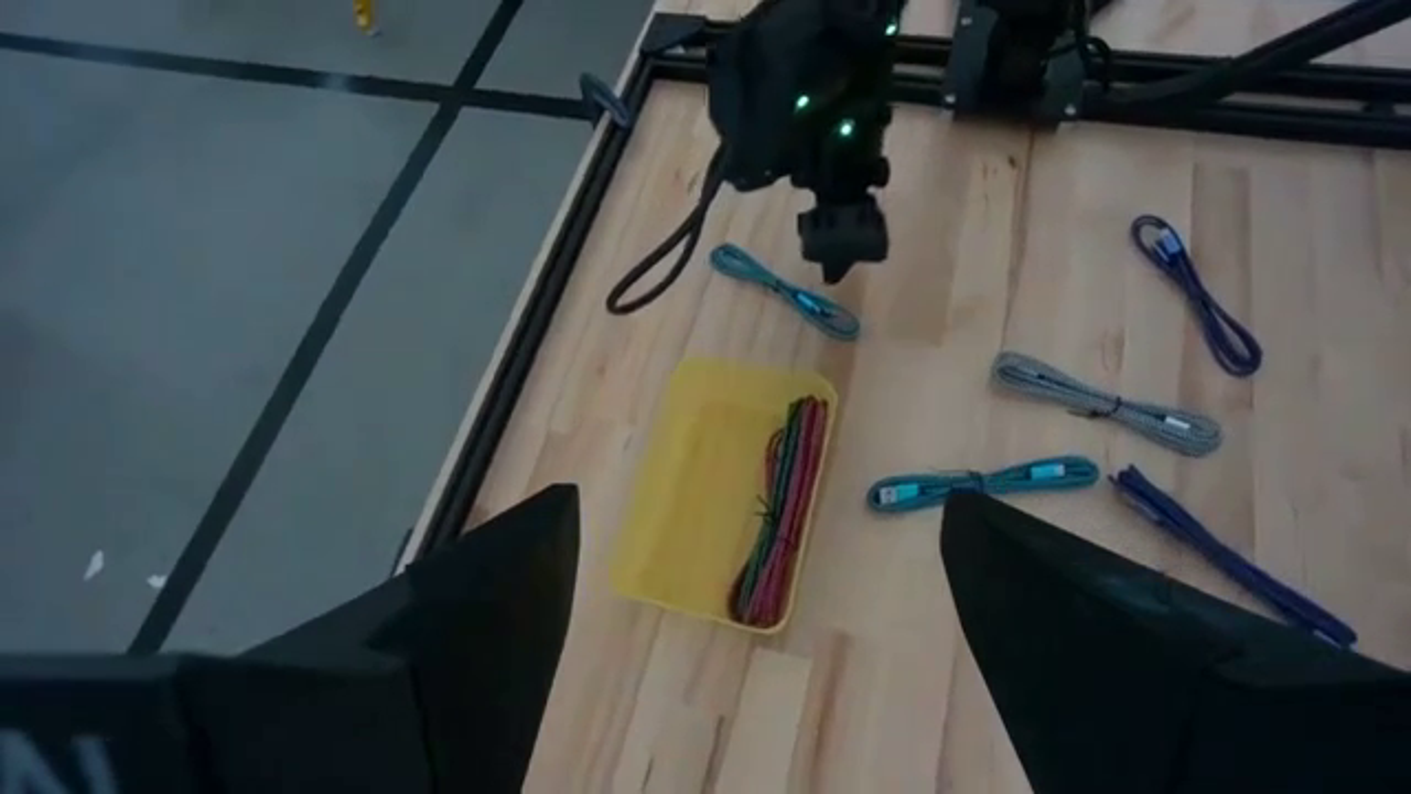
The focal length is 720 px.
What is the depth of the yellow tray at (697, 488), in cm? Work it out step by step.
Physical span ~ 20.9 cm
Edges: (694, 613), (761, 366)
Span in the image = sqrt((761 - 694)**2 + (613 - 366)**2) = 256 px
Depth = focal length * physical span / span in the image = 720 * 20.9 / 256 = 58.8 cm
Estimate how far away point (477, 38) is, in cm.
221.8
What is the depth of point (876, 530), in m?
0.536
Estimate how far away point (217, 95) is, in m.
2.268
